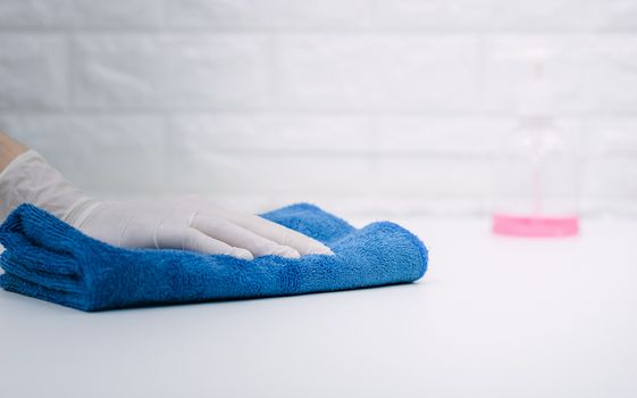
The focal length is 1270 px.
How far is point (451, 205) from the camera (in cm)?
141.1
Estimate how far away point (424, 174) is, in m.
1.408
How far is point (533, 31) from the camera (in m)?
1.388
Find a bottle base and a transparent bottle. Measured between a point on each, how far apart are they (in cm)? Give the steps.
Bottle base: pixel (535, 225), depth ≈ 129.5 cm
Transparent bottle: pixel (536, 171), depth ≈ 136.1 cm
Offset in the image plane ≈ 5.8 cm
Depth offset = 136.1 − 129.5 = 6.6 cm
Total distance = √(offset in the image plane² + depth offset²) = √(5.8² + 6.6²) = 8.8 cm
